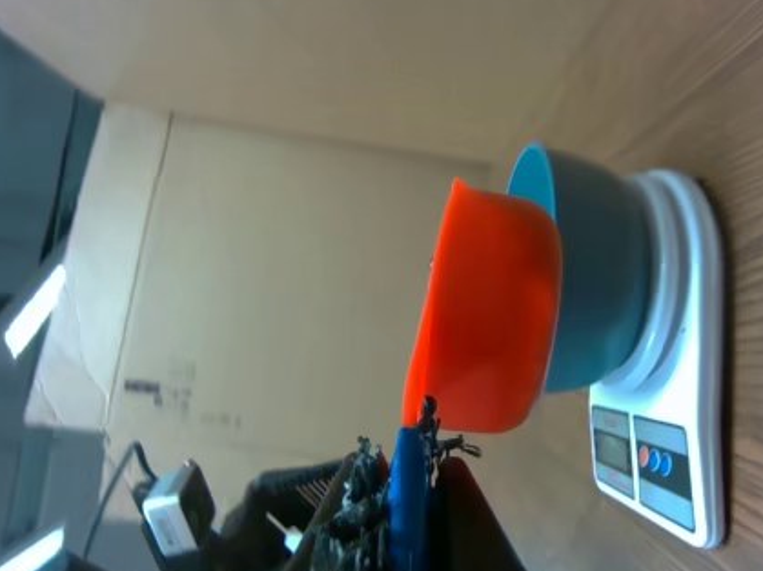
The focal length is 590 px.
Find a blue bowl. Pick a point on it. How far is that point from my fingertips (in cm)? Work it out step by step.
Where the fingertips would meet: at (424, 485), depth ≈ 9.5 cm
Blue bowl: at (594, 206), depth ≈ 32.4 cm
Ahead = object depth − fingertip depth = 32.4 − 9.5 = 22.9 cm
Right of the fingertips ≈ 9.3 cm
Down from the fingertips ≈ -6.9 cm
Distance = √(ahead² + right² + down²) = √(22.9² + 9.3² + (-6.9)²) = 25.7 cm
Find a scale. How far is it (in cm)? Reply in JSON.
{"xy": [654, 404], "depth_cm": 35.2}
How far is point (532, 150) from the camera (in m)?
0.392
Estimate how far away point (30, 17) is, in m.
0.788
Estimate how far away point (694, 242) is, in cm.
32.8
